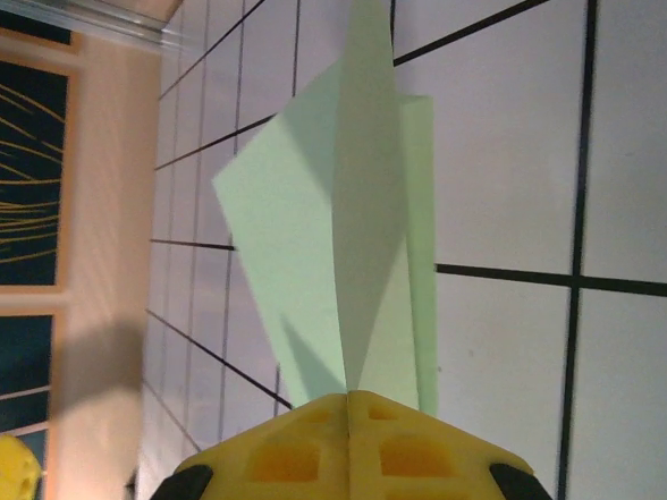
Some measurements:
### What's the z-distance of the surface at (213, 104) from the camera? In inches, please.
approximately 17.4 inches

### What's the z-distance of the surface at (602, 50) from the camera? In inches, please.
approximately 5.5 inches

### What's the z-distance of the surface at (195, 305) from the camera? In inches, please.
approximately 18.3 inches

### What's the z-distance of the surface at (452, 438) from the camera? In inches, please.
approximately 2.8 inches

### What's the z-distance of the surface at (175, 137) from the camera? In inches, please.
approximately 21.9 inches

